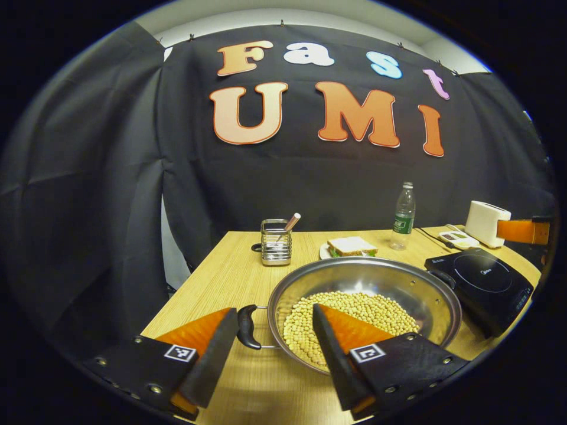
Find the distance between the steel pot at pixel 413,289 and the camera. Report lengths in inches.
10.2in
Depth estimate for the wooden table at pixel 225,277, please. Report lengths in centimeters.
38.6cm
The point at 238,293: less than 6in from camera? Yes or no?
no
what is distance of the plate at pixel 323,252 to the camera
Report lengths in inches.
19.9in
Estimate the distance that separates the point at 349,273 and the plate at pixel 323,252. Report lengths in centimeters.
17.6cm
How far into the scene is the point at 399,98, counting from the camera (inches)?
22.3in
